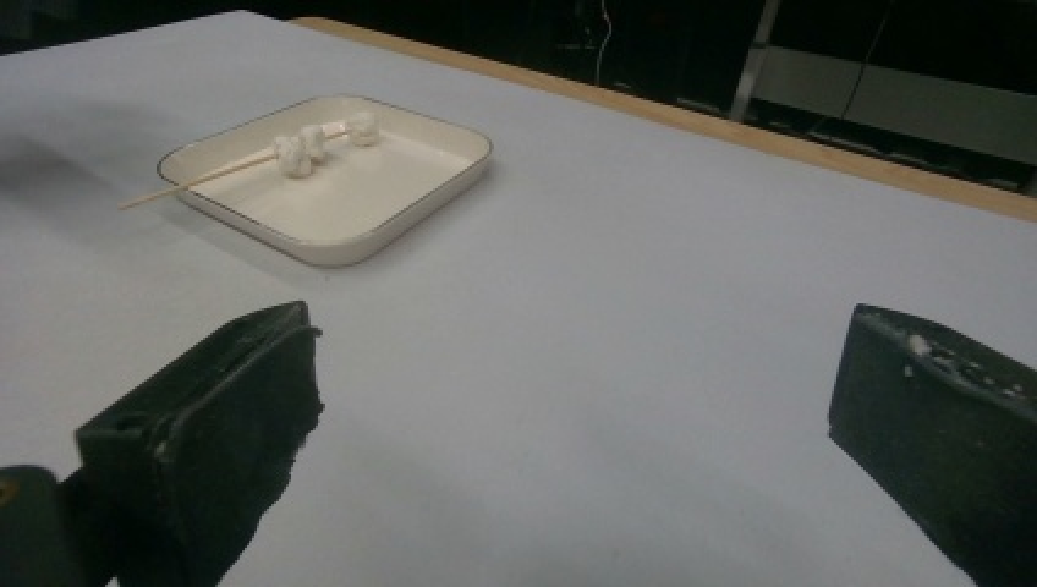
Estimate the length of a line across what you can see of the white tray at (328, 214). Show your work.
Real span ≈ 15.6 cm
Edge pixels: (224, 221), (469, 130)
Span in pixels = sqrt((469 - 224)^2 + (221 - 130)^2) = 261 px
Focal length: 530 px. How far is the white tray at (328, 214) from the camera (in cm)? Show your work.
Distance from the camera = focal length * real span / span in pixels = 530 * 15.6 / 261 = 31.7 cm
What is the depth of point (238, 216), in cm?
25.8
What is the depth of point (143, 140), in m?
0.352
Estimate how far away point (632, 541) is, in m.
0.163
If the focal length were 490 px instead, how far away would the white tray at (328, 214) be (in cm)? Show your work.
Distance from the camera = focal length * real span / span in pixels = 490 * 15.6 / 261 = 29.3 cm
